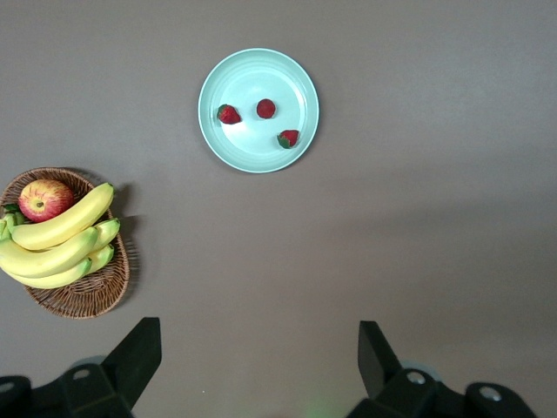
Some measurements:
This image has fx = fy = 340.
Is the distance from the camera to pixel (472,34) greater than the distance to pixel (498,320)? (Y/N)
N
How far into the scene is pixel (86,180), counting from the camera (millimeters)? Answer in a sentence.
From the viewpoint of this photo, pixel (86,180) is 569 mm away.
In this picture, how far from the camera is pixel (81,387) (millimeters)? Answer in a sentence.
The z-distance from the camera to pixel (81,387) is 98 mm.
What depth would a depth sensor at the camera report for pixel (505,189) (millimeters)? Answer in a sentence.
The camera is separated from pixel (505,189) by 598 mm.
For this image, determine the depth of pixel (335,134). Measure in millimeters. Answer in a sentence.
Relative to the camera, pixel (335,134) sits at a depth of 584 mm.
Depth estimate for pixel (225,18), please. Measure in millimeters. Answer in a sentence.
In camera coordinates, pixel (225,18) has a depth of 552 mm.
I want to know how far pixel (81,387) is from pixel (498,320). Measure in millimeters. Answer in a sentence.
The distance from pixel (81,387) to pixel (498,320) is 740 mm.
